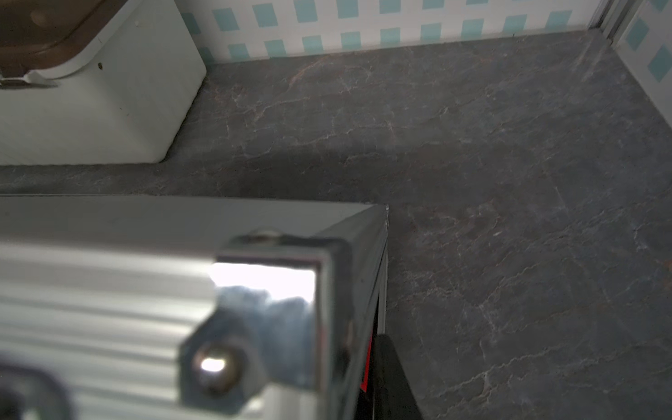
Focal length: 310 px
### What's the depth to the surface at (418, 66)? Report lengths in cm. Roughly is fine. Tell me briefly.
From the viewpoint of this photo, the surface at (418, 66) is 40 centimeters away.

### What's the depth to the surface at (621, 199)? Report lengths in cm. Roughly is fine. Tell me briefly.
From the viewpoint of this photo, the surface at (621, 199) is 26 centimeters away.

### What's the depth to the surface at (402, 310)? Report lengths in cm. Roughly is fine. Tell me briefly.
From the viewpoint of this photo, the surface at (402, 310) is 25 centimeters away.

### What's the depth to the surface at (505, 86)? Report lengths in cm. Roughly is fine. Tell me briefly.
From the viewpoint of this photo, the surface at (505, 86) is 35 centimeters away.

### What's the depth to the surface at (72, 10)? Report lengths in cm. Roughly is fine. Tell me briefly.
From the viewpoint of this photo, the surface at (72, 10) is 25 centimeters away.

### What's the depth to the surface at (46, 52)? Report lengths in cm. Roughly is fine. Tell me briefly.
From the viewpoint of this photo, the surface at (46, 52) is 25 centimeters away.

